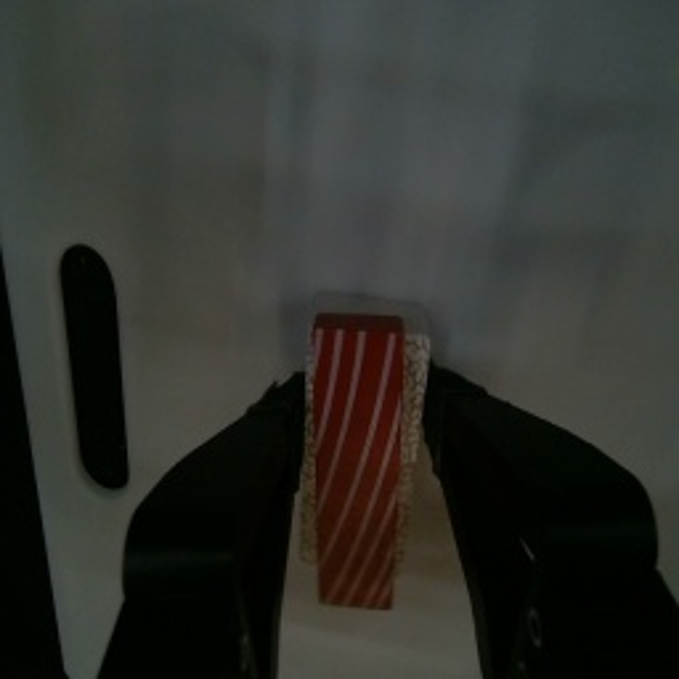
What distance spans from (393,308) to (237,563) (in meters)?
0.09

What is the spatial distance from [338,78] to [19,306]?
0.15 meters

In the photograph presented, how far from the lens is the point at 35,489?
7.92 inches

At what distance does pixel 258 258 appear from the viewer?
0.490ft

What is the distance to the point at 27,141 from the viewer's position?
0.15m

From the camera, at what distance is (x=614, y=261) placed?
0.13 metres

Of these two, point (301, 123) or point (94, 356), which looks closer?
point (301, 123)

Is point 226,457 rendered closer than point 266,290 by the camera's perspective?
Yes

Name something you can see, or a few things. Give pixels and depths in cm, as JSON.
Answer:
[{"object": "sushi", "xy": [362, 457], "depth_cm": 12.5}, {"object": "white board", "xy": [531, 213], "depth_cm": 13.1}]

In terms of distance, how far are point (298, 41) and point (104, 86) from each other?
0.07 meters

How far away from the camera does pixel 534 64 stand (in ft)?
0.39

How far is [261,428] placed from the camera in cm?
10.3

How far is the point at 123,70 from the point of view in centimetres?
13.9

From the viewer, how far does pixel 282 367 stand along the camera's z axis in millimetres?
160

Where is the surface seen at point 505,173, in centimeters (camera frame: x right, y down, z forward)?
(5.2, -3.9, 12.9)

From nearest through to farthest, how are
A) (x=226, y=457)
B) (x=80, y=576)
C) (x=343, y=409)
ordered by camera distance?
(x=226, y=457)
(x=343, y=409)
(x=80, y=576)

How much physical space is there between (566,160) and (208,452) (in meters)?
0.12

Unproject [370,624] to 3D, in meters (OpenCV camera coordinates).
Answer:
(0.014, 0.098, 0.190)
